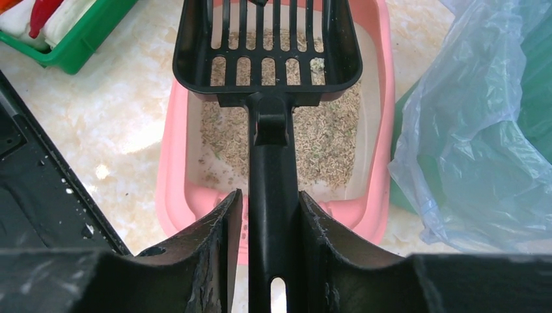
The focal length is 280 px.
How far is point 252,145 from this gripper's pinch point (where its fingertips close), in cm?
3.2

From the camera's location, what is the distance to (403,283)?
3.9 centimetres

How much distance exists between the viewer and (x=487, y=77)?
19.9cm

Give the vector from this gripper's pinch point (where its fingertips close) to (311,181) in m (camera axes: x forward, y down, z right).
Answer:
(0.277, 0.014, 0.057)

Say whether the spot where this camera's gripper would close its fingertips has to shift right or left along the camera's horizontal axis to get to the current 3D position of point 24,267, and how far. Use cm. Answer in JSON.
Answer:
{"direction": "left", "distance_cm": 2.5}

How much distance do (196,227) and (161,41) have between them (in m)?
0.462

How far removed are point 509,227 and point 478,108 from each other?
0.324ft

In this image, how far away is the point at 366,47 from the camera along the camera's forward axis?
16.72 inches

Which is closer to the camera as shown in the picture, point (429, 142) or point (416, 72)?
point (429, 142)

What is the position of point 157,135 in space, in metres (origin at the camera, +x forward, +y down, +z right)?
(0.426, -0.035, -0.181)

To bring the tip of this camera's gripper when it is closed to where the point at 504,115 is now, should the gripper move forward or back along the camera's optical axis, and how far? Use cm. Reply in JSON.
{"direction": "forward", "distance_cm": 3.9}

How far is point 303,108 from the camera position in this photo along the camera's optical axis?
0.447 metres

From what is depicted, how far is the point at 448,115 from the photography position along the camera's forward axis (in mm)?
227

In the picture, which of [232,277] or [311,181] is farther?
[311,181]

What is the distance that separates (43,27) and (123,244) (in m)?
0.324

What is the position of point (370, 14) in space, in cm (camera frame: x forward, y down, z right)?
(35.4, -18.3, 12.0)

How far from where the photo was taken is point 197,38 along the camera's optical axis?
0.533ft

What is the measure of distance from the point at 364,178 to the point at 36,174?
46.4 centimetres

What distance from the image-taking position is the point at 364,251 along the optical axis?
0.252 feet

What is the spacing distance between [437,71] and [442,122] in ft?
0.153

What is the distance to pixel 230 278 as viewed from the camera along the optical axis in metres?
0.118

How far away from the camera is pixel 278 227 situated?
0.394ft

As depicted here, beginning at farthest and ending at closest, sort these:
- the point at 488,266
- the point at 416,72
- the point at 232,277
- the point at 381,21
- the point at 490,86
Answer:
the point at 416,72 > the point at 381,21 > the point at 490,86 > the point at 232,277 > the point at 488,266

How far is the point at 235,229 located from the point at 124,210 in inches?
13.02

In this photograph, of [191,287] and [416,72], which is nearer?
[191,287]

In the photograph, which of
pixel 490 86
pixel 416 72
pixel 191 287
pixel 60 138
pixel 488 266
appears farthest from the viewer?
pixel 416 72

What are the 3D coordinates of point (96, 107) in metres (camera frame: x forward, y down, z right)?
(0.428, -0.077, -0.277)
